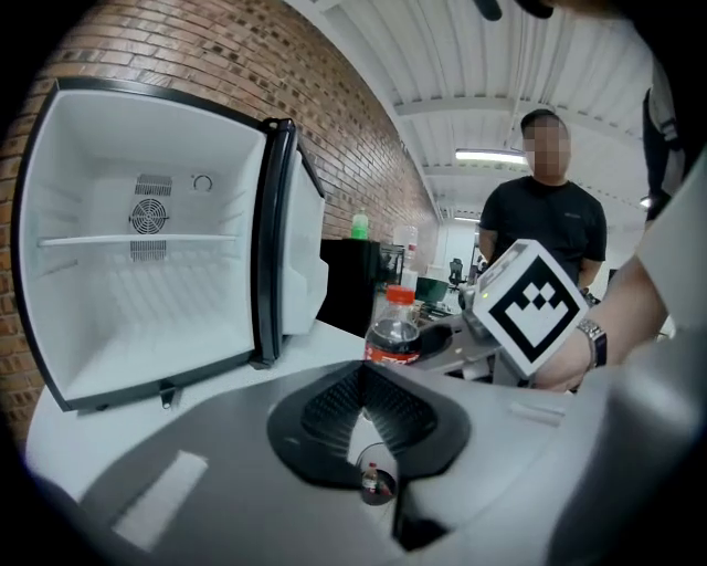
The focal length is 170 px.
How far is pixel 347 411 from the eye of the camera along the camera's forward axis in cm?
8.7

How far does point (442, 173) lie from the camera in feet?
9.020

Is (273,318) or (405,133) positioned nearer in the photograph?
(273,318)

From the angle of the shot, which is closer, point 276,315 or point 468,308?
point 468,308

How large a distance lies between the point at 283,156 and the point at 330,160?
2.637 feet

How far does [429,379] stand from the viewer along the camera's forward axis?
0.078m

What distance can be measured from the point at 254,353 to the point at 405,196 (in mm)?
2371

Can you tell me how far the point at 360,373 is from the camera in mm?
99

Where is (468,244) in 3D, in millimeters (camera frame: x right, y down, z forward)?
(3416, -1107, 4483)

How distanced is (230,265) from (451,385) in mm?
406

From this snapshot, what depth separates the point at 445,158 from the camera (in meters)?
2.445

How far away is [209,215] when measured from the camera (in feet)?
1.056

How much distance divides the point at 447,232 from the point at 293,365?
567.4 centimetres

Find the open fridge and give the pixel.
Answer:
(133, 321)

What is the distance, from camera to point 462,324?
0.154 meters

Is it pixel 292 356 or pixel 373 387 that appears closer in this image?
pixel 373 387

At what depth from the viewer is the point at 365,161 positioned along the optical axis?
1.140 meters

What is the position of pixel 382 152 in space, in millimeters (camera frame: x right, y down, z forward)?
(241, -1218, 1331)
